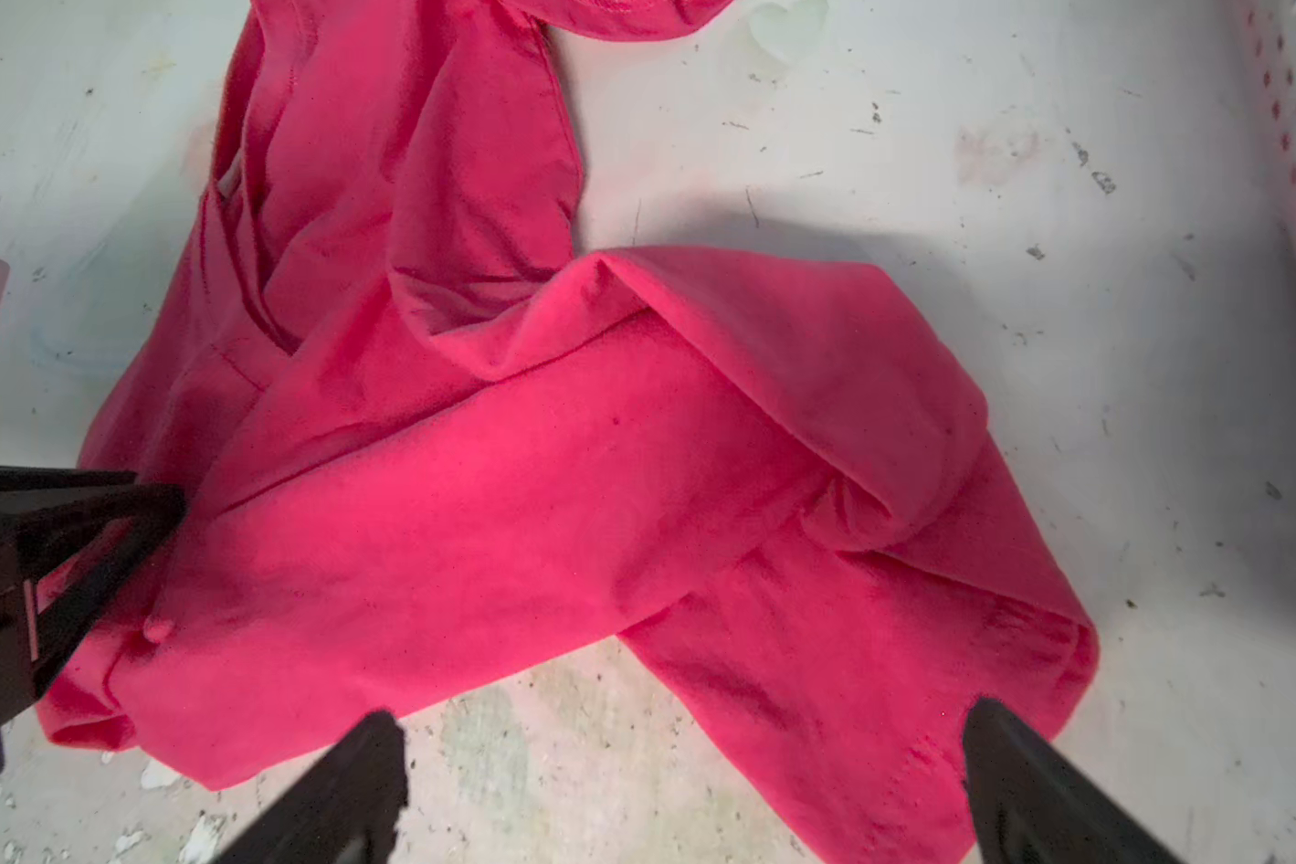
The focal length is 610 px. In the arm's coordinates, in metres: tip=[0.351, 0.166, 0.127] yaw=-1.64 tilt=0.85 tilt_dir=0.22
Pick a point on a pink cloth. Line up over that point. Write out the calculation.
Pink cloth: pixel (504, 448)
Where the gripper would land: (771, 671)
Error right in the image ~ -0.078 m
Error up in the image ~ 0.063 m
Image right, in the arm's axes = (cos(yaw), sin(yaw)) = (cos(-1.64), sin(-1.64)) = (-0.069, -0.998)
Image up, in the arm's axes = (-sin(yaw), cos(yaw)) = (0.998, -0.069)
Move = error right * image right + error up * image up = -0.078 * (-0.069, -0.998) + 0.063 * (0.998, -0.069) = (0.068, 0.073) m
Target = tip + move = (0.351, 0.166) + (0.068, 0.073) = (0.419, 0.239) m
Length of the move = sqrt(0.068**2 + 0.073**2) = 0.100 m
Lined up already (within 0.02 m)? 0.100 >= 0.02, so no
